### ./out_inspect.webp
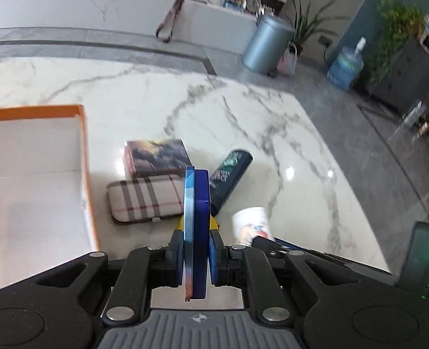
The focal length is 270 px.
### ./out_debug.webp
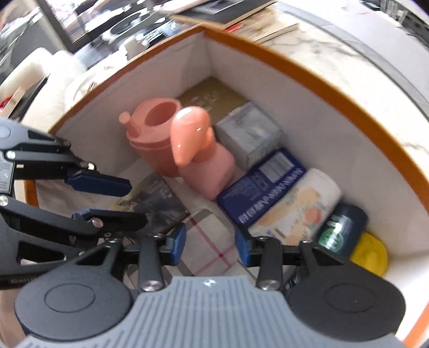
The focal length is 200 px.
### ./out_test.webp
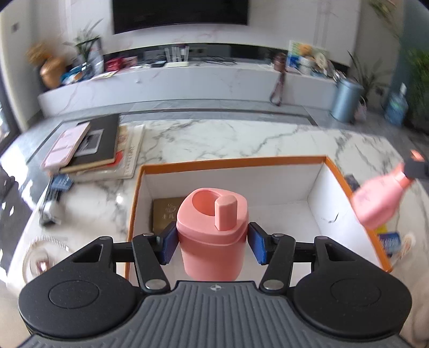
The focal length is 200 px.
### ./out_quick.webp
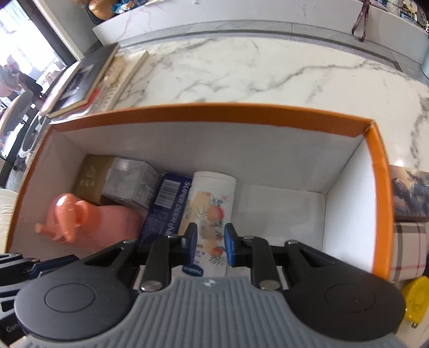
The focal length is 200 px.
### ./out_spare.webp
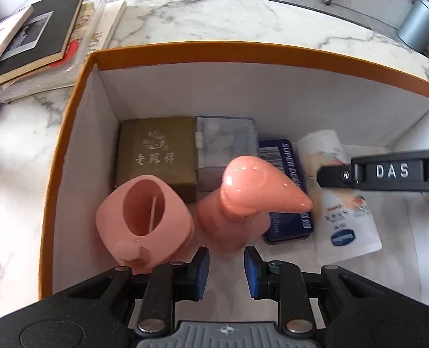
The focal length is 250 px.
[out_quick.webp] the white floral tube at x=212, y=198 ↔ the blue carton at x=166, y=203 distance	0.05 m
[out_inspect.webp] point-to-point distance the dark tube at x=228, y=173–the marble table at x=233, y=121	0.18 m
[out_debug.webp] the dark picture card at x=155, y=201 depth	0.19 m
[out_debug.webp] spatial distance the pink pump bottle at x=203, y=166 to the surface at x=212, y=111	0.07 m
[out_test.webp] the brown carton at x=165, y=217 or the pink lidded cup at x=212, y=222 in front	the pink lidded cup
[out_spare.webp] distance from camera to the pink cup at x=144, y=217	0.14 m
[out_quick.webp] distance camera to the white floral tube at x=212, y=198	0.18 m
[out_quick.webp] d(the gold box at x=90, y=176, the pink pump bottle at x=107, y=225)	0.08 m
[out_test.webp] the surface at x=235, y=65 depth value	1.54 m
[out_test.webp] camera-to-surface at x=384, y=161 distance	0.49 m
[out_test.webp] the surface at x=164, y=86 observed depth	1.58 m
